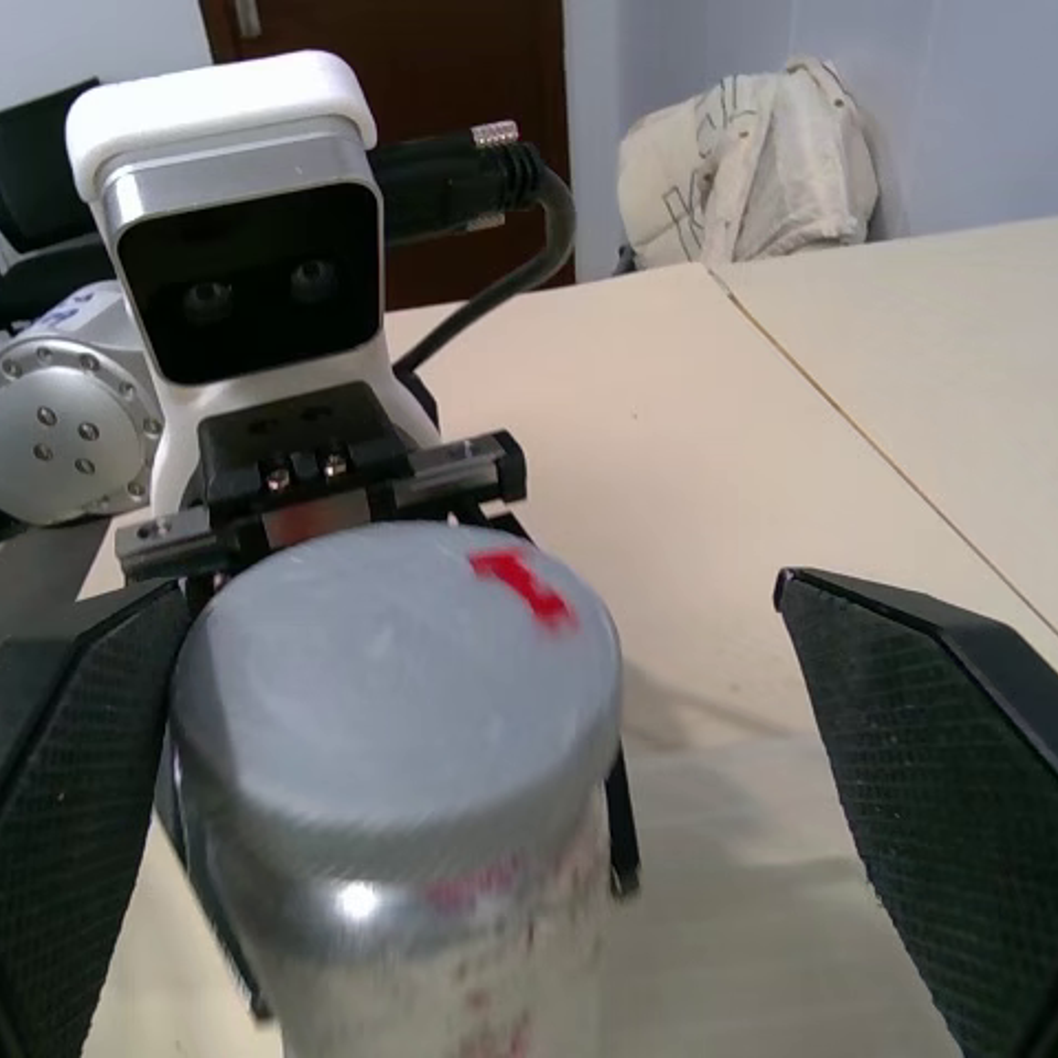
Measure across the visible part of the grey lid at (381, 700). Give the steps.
Real size ≈ 4.6 cm
Edges: (173, 700), (618, 700)
Size in the image = 618 − 173 = 445 px
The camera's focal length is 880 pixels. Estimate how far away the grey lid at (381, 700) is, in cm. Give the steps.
Distance = focal length × real size / size in the image = 880 × 4.6 / 445 = 9.1 cm
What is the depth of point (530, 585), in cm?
9.9
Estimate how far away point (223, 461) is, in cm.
14.8
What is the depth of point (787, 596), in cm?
10.1
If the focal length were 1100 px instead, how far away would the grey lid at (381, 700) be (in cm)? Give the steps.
Distance = focal length × real size / size in the image = 1100 × 4.6 / 445 = 11.4 cm
